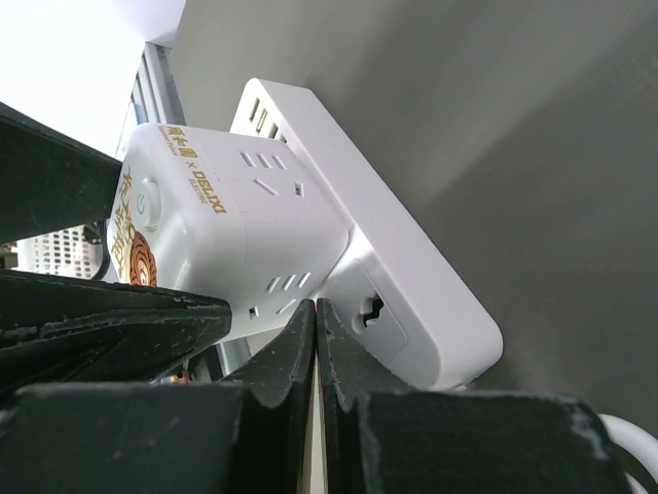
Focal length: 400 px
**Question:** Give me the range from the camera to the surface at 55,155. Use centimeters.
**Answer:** around 12.0 cm

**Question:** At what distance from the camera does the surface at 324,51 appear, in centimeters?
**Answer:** around 19.2 cm

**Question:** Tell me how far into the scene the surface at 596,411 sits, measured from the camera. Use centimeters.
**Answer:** around 10.8 cm

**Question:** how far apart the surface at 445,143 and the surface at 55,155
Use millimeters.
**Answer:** around 126 mm

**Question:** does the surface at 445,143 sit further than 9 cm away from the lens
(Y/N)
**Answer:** Y

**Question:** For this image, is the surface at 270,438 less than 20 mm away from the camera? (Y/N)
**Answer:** N

